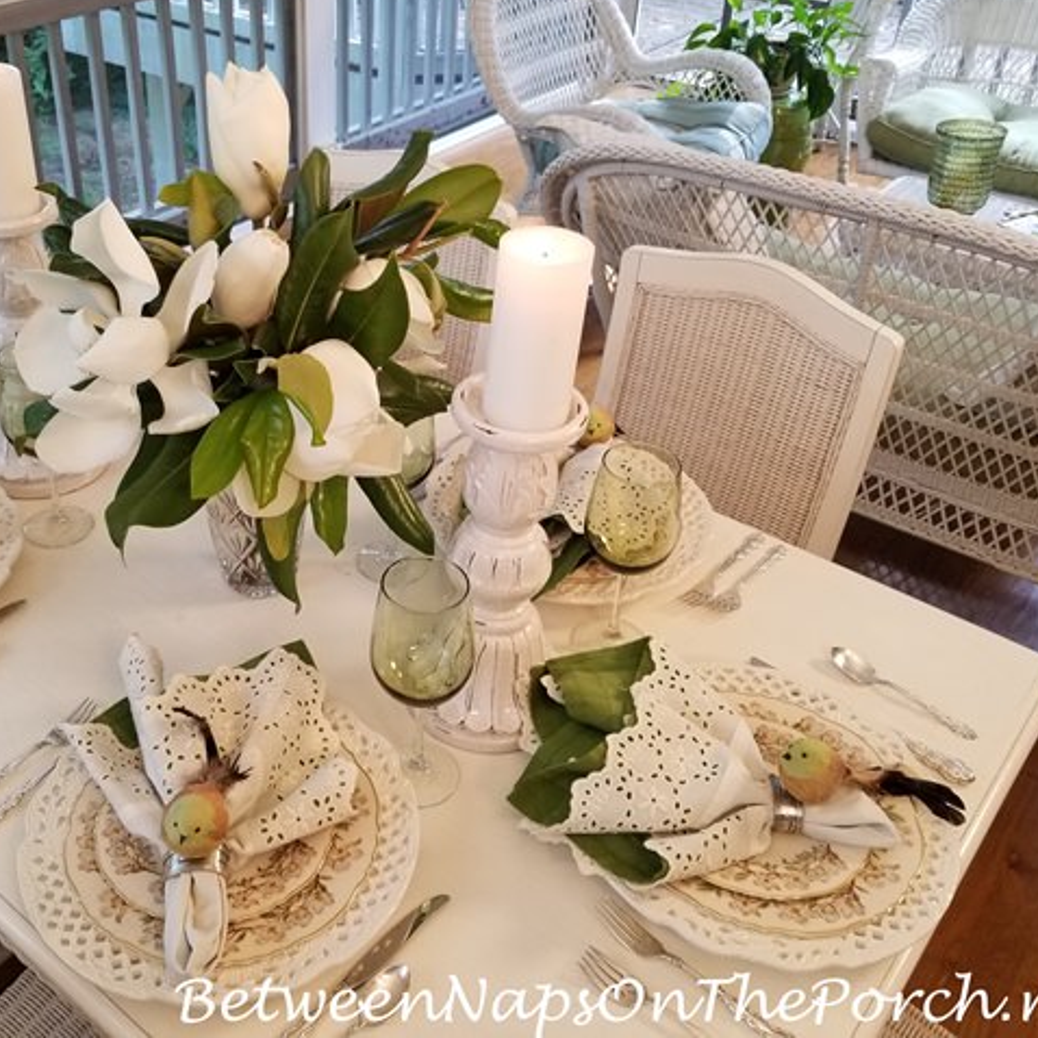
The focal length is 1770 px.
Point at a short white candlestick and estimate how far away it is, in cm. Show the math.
Location: (504, 567)
Edge pixels: (483, 381), (487, 750)
Size in the image = sqrt((487 - 483)**2 + (750 - 381)**2) = 369 px
Physical size ~ 28.1 cm
Depth = focal length * physical size / size in the image = 1770 * 28.1 / 369 = 134.8 cm
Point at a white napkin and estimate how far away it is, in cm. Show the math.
Location: (257, 802)
Edge pixels: (170, 980), (274, 650)
Size in the image = sqrt((274 - 170)**2 + (980 - 650)**2) = 346 px
Physical size ~ 25.1 cm
Depth = focal length * physical size / size in the image = 1770 * 25.1 / 346 = 128.4 cm
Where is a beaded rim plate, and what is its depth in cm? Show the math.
Location: (257, 939)
Edge pixels: (27, 908), (413, 861)
Size in the image = sqrt((413 - 27)**2 + (908 - 861)**2) = 389 px
Physical size ~ 26.8 cm
Depth = focal length * physical size / size in the image = 1770 * 26.8 / 389 = 121.9 cm
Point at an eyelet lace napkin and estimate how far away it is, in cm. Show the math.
Location: (659, 769)
Edge pixels: (533, 713), (889, 843)
Size in the image = sqrt((889 - 533)**2 + (843 - 713)**2) = 379 px
Physical size ~ 27.1 cm
Depth = focal length * physical size / size in the image = 1770 * 27.1 / 379 = 126.6 cm
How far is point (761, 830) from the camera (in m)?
1.247
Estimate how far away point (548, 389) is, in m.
1.257
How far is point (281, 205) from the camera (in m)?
1.362
